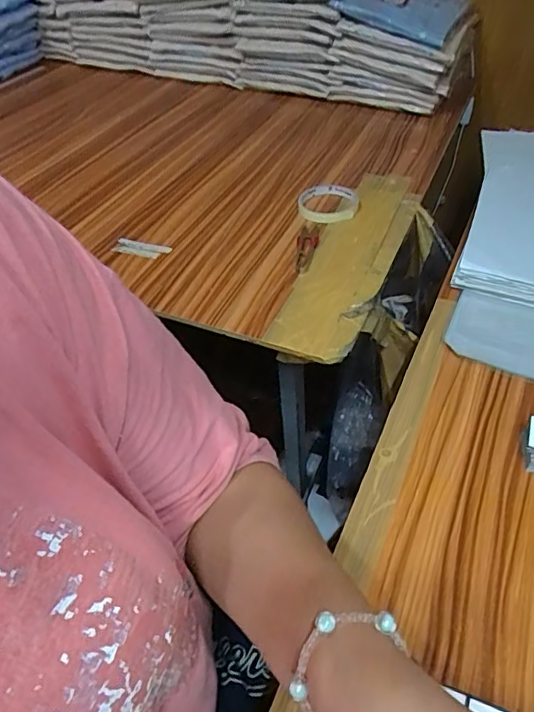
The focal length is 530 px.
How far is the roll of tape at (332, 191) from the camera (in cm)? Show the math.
Edge pixels: (297, 204), (358, 204)
Real size: about 8.7 cm
Apparent size = 358 - 297 = 61 px
Distance = focal length * real size / apparent size = 530 * 8.7 / 61 = 75.6 cm
